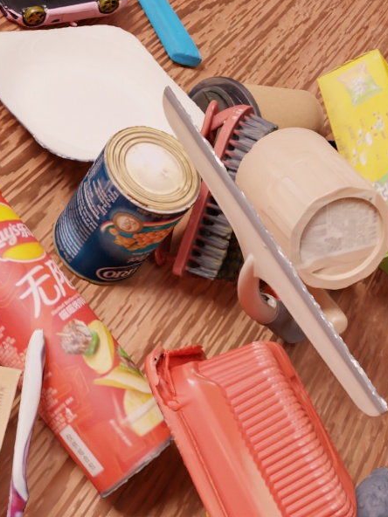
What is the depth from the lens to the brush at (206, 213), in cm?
64.4
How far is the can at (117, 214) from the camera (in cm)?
59.5
